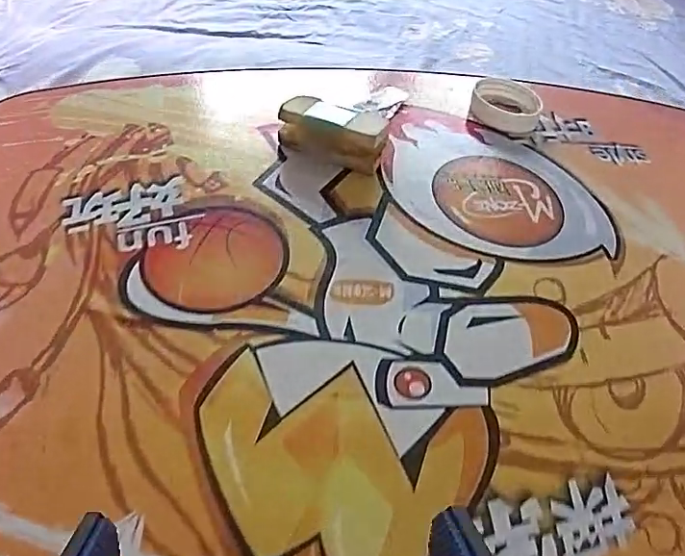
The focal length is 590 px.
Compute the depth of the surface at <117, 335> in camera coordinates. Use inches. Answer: Approximately 8.1 inches.
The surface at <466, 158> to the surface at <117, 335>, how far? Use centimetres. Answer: 18.4 centimetres
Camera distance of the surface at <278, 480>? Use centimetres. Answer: Maybe 17.6 centimetres.
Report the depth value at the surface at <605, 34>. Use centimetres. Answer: It's roughly 97.8 centimetres from the lens.
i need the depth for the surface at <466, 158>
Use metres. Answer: Roughly 0.286 metres from the viewpoint.
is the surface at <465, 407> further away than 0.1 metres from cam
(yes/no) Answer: Yes.
